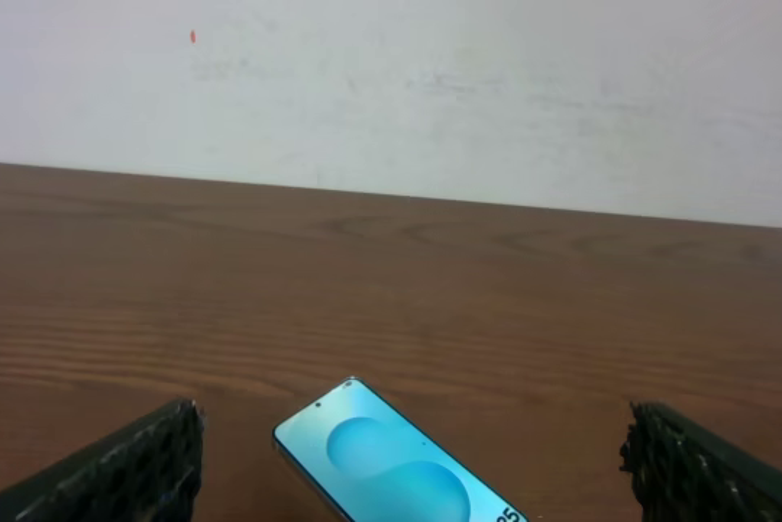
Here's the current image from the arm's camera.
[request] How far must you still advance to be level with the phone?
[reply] Approx. 4.3 inches.
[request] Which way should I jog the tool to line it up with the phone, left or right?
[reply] Left.
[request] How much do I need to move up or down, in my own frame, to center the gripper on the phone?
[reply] 5.9 inches down.
